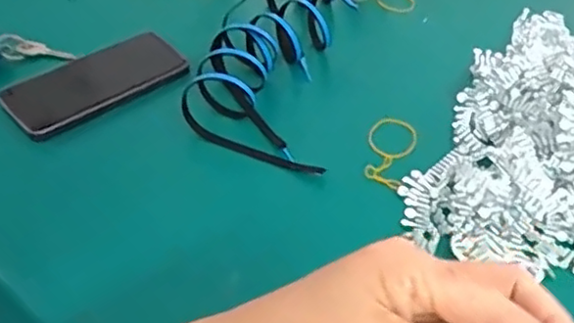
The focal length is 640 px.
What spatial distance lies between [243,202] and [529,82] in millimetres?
417

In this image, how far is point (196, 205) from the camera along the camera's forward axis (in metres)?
0.851

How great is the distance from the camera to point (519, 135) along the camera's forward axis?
546 mm

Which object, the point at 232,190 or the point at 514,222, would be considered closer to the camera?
the point at 514,222

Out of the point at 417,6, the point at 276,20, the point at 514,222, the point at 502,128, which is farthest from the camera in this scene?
the point at 417,6

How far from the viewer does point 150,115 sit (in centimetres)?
70.5

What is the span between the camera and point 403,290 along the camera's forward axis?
0.759ft

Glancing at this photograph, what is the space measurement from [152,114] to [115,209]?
18.7 cm

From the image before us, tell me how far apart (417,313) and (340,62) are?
56.8 cm

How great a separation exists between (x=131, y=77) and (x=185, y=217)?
210 millimetres

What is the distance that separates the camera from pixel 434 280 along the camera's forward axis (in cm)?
23.2

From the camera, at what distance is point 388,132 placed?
2.096 feet

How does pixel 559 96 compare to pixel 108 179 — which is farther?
pixel 108 179

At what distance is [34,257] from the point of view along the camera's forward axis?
849mm

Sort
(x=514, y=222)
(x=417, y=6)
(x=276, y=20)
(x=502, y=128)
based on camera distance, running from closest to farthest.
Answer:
(x=514, y=222), (x=502, y=128), (x=276, y=20), (x=417, y=6)

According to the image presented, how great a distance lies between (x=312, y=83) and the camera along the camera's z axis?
0.738m

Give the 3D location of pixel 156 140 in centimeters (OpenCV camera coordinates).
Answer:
(-14.3, -2.4, 74.9)

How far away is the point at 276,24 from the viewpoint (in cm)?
70.7

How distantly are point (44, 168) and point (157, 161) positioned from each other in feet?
0.393

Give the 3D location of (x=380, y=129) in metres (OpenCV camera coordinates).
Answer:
(0.093, -0.032, 0.632)

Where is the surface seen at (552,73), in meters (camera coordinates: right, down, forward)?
(0.241, -0.080, 0.554)

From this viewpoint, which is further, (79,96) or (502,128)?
(79,96)

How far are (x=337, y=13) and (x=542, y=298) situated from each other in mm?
590
